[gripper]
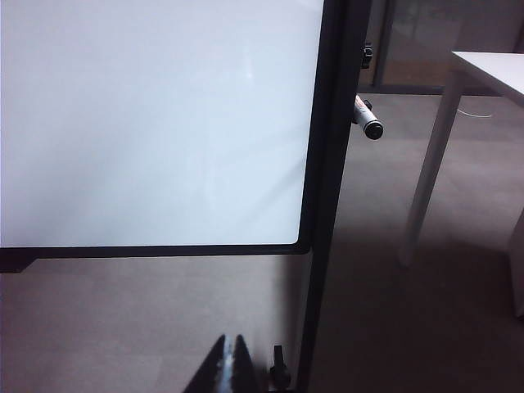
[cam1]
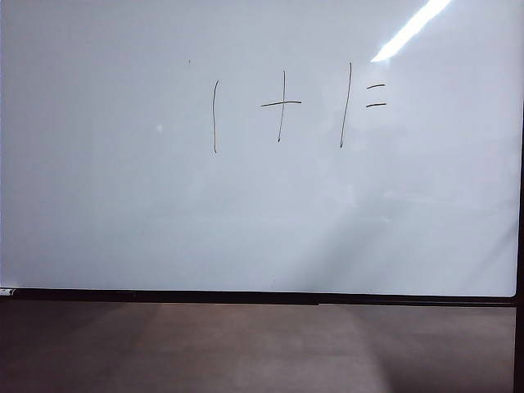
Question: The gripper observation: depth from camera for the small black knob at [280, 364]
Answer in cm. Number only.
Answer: 99.0

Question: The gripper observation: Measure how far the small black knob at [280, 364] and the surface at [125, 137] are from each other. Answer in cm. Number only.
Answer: 82.1

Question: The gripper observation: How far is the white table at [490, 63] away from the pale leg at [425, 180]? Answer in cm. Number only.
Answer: 38.7

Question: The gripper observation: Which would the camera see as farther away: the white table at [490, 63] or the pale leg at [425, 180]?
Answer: pale leg

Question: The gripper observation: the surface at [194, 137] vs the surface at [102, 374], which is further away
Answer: surface at [102, 374]

